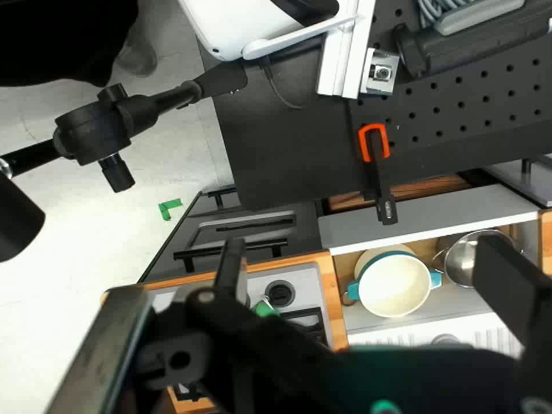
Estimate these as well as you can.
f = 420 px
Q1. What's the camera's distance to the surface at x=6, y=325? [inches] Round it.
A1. Looks like 61 inches.

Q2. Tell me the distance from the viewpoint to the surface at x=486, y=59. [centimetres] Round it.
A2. 43 centimetres, roughly.

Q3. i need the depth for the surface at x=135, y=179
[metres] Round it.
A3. I'd say 1.29 metres.

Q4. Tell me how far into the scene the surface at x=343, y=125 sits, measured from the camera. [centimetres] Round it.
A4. It's about 47 centimetres away.

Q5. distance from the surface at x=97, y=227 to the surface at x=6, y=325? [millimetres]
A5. Just about 558 millimetres.

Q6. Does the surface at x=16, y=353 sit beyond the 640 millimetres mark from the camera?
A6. yes

